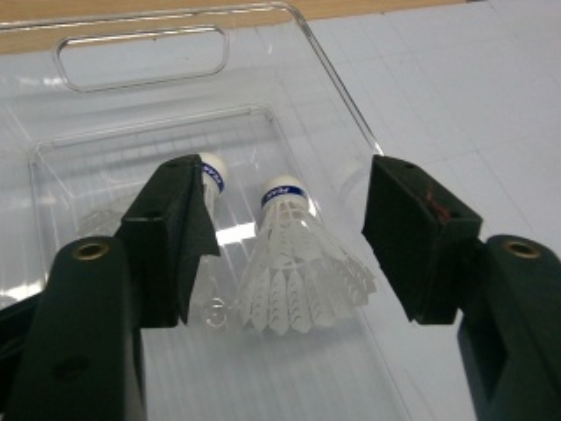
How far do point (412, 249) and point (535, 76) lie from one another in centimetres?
33.5

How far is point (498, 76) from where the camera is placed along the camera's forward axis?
0.326 m

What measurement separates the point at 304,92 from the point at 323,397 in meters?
0.198

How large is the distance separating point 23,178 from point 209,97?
123 mm

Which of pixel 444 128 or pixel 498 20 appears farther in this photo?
pixel 498 20

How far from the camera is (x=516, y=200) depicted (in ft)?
0.876

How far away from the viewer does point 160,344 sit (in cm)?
18.1

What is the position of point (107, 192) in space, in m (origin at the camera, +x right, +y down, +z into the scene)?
(-0.098, -0.010, 0.212)

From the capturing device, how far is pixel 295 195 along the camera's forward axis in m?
0.198

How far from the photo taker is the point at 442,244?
3.22 inches

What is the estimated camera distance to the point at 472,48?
337 mm

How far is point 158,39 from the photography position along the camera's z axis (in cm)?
27.1

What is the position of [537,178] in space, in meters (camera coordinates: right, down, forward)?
(0.186, -0.024, 0.281)

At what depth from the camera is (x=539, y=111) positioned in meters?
0.316

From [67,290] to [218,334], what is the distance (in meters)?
0.134

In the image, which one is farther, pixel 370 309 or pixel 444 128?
pixel 444 128

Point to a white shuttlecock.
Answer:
(293,264)

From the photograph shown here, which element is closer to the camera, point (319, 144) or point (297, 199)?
point (297, 199)
